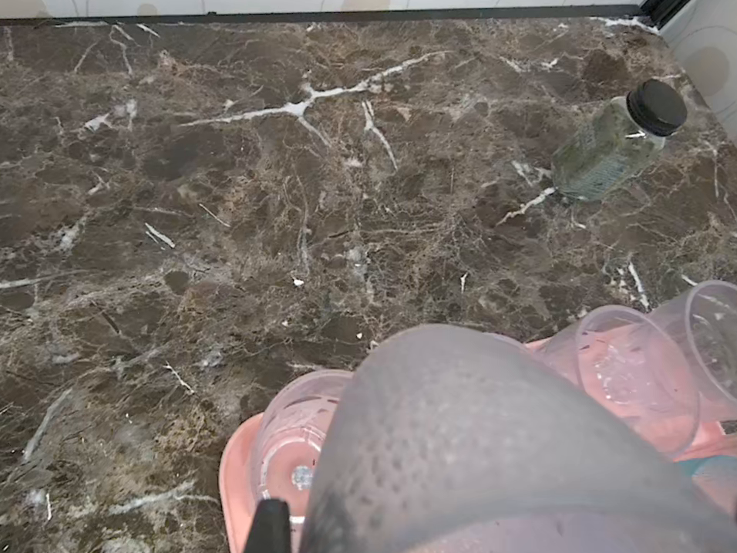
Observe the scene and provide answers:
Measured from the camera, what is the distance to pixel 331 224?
0.405 m

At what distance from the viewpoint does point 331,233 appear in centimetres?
40.2

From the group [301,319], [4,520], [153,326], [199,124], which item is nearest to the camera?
[4,520]

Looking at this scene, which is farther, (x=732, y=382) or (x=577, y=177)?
(x=577, y=177)

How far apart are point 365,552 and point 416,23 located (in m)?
0.536

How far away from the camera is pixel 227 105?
0.411 metres

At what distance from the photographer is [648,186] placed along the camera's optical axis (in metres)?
0.551

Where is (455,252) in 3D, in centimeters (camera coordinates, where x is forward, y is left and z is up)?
(43.6, -6.8, 2.0)

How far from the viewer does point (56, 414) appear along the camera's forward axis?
0.291 meters

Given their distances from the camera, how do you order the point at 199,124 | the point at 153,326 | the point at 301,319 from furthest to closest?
the point at 199,124
the point at 301,319
the point at 153,326

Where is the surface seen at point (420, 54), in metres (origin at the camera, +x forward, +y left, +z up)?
(0.511, -0.049, 0.207)

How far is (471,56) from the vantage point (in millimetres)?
535

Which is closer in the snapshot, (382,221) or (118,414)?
(118,414)

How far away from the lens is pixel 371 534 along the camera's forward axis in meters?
0.073

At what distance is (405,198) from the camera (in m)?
0.439

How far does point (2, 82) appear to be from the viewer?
34.7 centimetres

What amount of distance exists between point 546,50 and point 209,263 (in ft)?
1.440

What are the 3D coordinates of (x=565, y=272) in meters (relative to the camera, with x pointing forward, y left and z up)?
(0.470, -0.164, 0.005)

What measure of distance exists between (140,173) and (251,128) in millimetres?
97

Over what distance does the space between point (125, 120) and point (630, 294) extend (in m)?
0.444

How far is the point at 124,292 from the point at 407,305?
20.4cm

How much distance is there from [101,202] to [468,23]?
415mm

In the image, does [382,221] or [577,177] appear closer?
[382,221]
